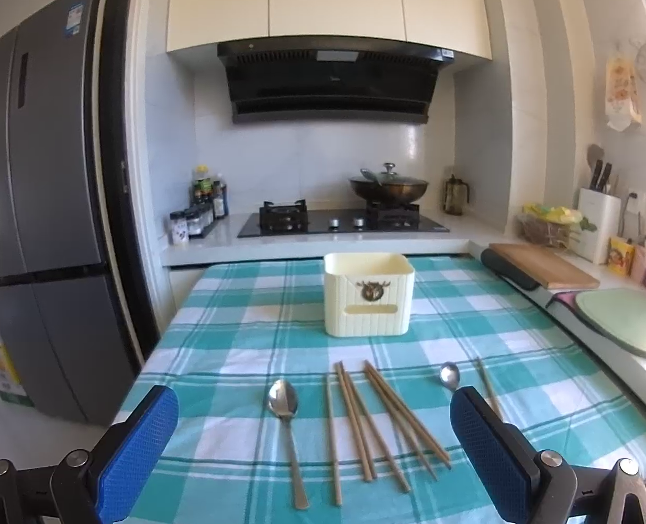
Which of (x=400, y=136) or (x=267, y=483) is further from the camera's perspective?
(x=400, y=136)

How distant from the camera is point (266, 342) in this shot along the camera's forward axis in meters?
0.579

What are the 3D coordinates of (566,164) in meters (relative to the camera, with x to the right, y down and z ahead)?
(0.913, -0.395, 0.928)

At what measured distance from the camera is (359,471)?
31.2 centimetres

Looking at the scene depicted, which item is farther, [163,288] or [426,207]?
[426,207]

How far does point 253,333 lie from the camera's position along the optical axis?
60.6 centimetres

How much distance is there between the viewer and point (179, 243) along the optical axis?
3.297ft

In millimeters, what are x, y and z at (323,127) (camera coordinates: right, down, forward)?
(4, -631, 1420)

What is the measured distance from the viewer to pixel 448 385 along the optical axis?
0.443 meters

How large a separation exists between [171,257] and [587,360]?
114.8 centimetres

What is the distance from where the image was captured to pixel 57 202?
0.799 metres

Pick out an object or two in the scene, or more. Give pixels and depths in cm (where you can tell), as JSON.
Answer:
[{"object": "cream utensil holder", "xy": [369, 295], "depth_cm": 56.5}, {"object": "gas hob", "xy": [342, 221], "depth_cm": 122.2}, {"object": "lone chopstick", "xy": [489, 390]}, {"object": "wok", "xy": [389, 186], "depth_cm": 112.9}, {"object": "grey fridge", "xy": [39, 197]}, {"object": "metal spoon", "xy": [287, 432], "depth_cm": 37.2}]

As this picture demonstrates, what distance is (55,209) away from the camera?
2.641 ft

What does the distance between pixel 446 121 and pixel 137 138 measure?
4.515 ft

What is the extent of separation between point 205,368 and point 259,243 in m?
0.545

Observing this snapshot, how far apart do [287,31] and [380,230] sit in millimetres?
806

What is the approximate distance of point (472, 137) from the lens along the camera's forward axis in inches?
51.25

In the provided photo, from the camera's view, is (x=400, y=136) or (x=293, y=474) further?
(x=400, y=136)
